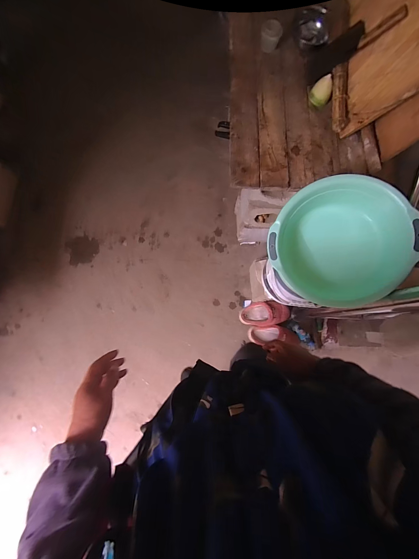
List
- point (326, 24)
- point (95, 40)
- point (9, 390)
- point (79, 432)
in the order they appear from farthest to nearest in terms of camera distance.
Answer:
point (95, 40) > point (9, 390) > point (326, 24) > point (79, 432)

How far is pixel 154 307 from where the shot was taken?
4.471 feet

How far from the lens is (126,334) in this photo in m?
1.33

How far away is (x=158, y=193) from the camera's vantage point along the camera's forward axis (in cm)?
151.7

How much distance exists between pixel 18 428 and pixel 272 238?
1470 mm

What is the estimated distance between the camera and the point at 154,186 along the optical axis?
5.031 feet

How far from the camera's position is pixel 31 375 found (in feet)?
4.24

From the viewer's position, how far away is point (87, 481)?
0.33 meters

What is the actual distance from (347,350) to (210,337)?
73.3 cm

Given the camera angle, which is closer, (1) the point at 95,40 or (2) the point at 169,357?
(2) the point at 169,357

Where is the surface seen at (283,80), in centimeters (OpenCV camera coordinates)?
(26.5, -71.2, 92.1)

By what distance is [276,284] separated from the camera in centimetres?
102.8

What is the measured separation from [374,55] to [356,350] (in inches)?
48.57

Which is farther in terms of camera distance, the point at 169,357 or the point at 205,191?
the point at 205,191

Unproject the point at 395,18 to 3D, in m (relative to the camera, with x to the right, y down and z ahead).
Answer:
(0.528, -0.740, 0.732)

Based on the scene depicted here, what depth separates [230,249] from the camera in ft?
4.75

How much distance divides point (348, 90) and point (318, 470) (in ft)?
3.52

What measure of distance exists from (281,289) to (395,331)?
1.391 feet

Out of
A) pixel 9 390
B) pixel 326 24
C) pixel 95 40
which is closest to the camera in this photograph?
pixel 326 24

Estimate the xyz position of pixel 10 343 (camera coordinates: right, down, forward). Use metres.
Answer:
(-1.016, 0.325, 1.313)

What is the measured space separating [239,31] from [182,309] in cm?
118.2

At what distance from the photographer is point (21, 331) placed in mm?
1325
